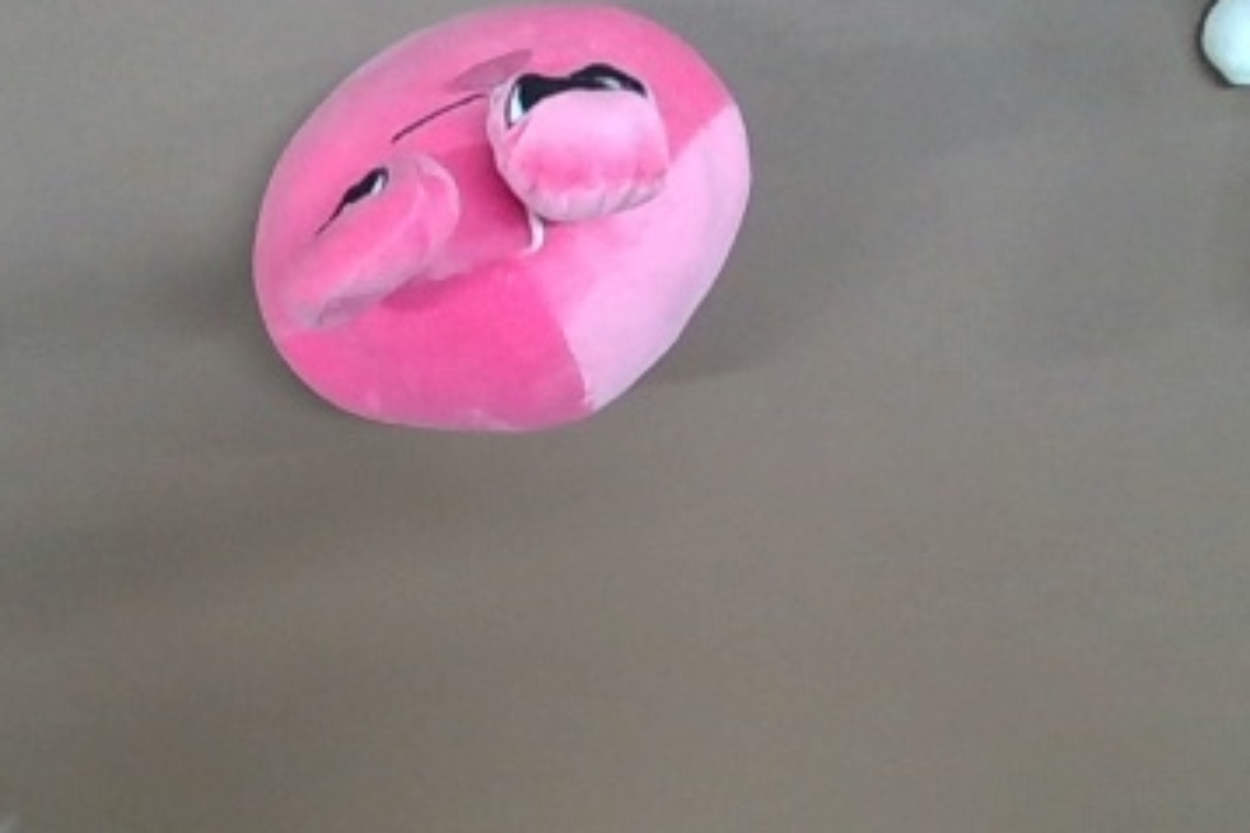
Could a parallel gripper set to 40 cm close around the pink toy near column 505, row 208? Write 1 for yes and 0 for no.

1

